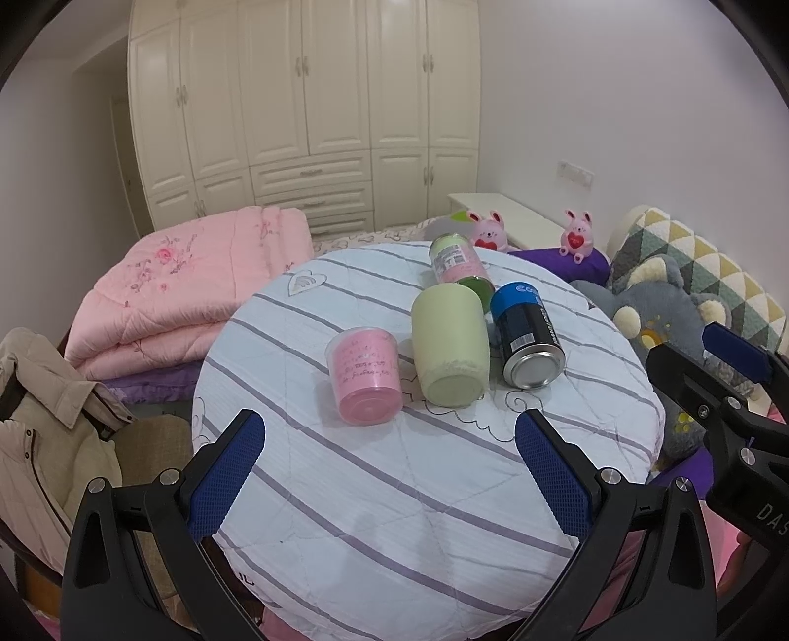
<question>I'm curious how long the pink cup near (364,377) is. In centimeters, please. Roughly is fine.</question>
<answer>9 centimeters</answer>
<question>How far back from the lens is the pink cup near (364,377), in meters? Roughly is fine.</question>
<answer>0.24 meters</answer>
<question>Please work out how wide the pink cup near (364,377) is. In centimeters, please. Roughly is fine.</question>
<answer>6 centimeters</answer>
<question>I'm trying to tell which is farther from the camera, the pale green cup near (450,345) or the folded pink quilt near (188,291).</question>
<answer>the folded pink quilt</answer>
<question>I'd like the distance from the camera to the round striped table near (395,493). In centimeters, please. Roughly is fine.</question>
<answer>21 centimeters</answer>
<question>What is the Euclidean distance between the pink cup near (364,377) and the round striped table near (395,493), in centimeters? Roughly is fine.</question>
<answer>10 centimeters</answer>
